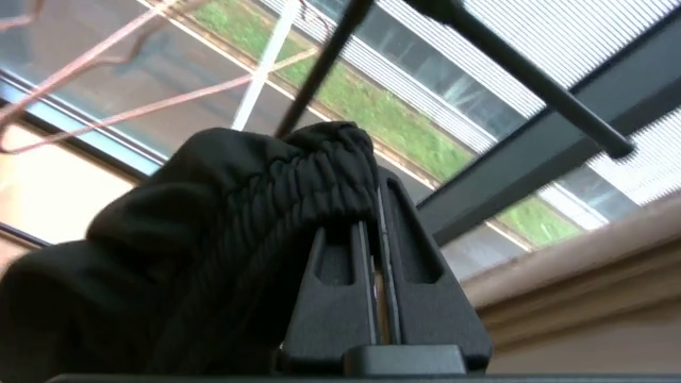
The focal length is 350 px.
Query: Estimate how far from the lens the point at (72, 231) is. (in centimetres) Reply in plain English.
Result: I'd say 109.6cm.
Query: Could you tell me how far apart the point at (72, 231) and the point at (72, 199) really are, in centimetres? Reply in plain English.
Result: 11.9cm or so.
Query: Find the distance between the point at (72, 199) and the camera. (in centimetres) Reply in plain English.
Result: Roughly 114.4cm from the viewpoint.
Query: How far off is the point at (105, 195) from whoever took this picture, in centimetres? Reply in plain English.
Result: Its depth is about 120.7cm.
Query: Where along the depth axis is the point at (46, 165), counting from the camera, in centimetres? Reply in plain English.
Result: It's about 115.5cm away.
